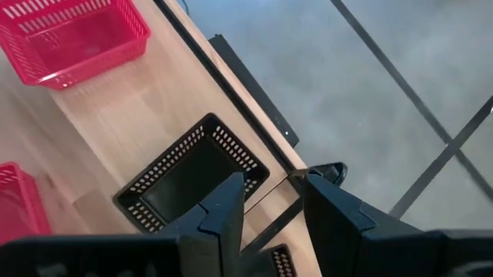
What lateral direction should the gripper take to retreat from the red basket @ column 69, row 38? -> right
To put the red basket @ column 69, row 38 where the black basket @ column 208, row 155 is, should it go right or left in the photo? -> right
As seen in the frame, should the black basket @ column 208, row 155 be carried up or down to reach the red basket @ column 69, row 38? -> up
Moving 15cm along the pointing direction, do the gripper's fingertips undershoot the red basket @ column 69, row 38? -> yes
